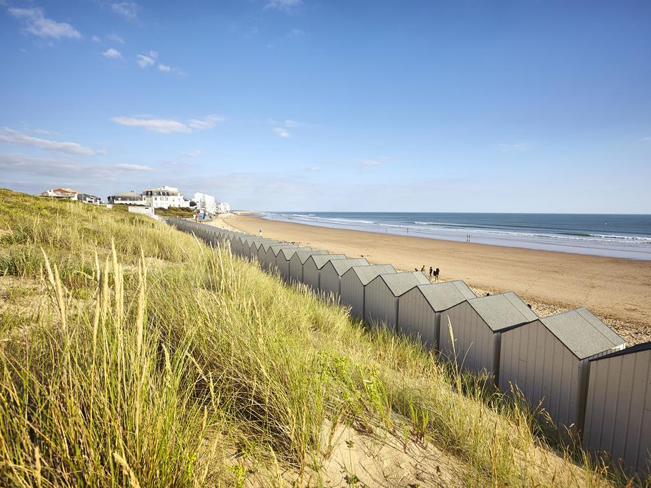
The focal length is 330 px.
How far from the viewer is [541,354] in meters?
5.23

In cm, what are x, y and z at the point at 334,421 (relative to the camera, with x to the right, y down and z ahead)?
(9, 162, 305)

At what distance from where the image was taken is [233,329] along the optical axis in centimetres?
359

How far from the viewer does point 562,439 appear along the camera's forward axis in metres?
4.97

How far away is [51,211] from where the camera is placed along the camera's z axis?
49.2ft

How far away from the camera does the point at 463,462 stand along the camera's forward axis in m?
3.02

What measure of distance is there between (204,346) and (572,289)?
65.8ft

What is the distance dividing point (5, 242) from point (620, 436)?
12616mm

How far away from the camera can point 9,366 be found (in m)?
2.60

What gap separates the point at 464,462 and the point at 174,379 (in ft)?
8.63

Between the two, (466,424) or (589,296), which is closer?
(466,424)

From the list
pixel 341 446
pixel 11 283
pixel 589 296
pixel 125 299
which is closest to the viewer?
pixel 341 446

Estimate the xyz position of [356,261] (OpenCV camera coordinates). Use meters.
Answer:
(1.04, 0.56, 10.76)

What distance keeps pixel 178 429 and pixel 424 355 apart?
5.13 m

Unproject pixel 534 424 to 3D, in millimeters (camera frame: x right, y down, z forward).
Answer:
(3129, 2697, 4907)

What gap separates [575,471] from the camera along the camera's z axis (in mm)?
3616

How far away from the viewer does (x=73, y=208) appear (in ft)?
52.6

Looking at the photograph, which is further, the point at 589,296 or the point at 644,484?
the point at 589,296

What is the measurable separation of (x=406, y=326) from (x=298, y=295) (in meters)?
2.64

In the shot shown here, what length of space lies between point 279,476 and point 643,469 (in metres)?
4.91

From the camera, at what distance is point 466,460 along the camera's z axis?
10.00 feet

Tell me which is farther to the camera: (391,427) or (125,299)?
(125,299)

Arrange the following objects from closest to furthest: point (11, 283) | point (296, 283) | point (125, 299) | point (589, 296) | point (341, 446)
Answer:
point (341, 446), point (125, 299), point (11, 283), point (296, 283), point (589, 296)
